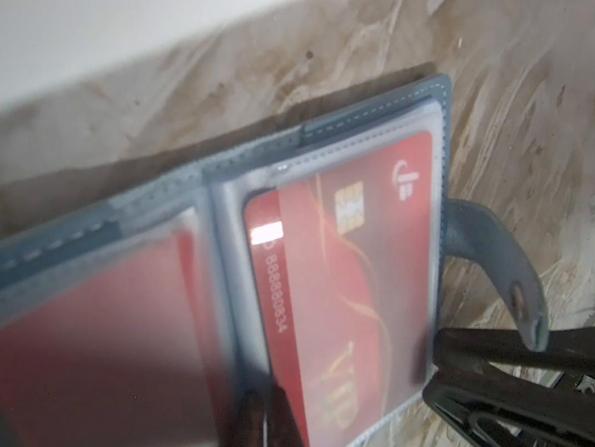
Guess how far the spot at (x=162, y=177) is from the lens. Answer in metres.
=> 0.066m
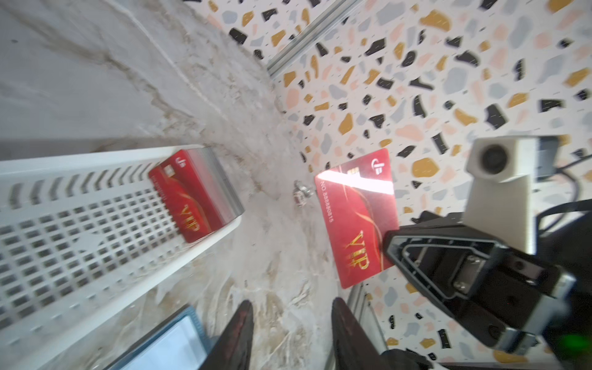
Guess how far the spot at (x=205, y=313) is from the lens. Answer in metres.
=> 0.231m
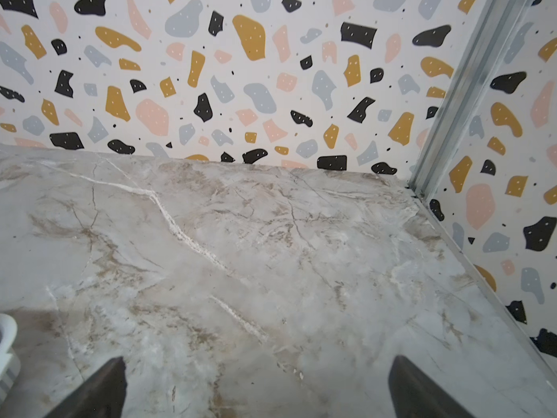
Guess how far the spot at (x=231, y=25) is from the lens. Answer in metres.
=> 0.404m
